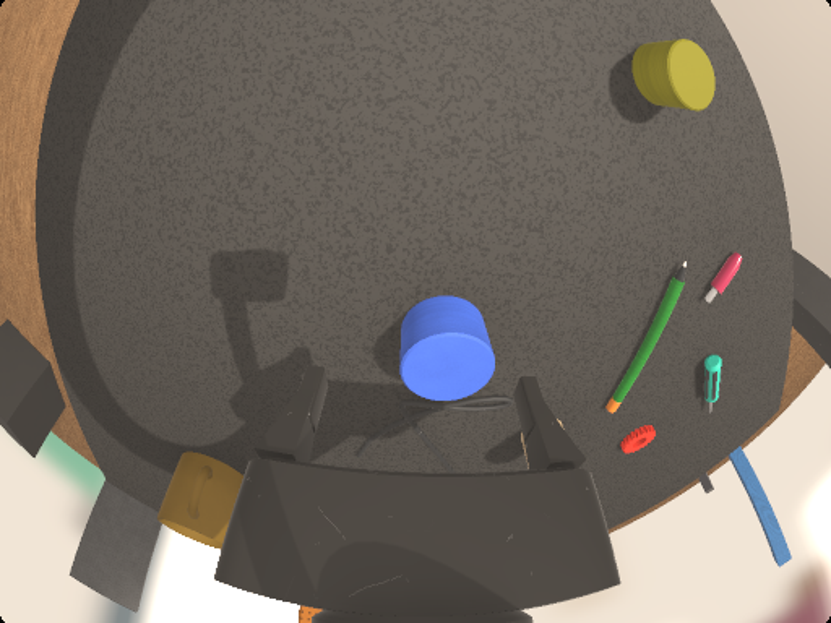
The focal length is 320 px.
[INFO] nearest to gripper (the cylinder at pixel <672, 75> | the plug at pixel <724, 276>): the cylinder
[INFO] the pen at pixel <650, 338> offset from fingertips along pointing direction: 3.5 cm
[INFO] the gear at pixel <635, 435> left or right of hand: right
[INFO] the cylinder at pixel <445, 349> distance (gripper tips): 1.9 cm
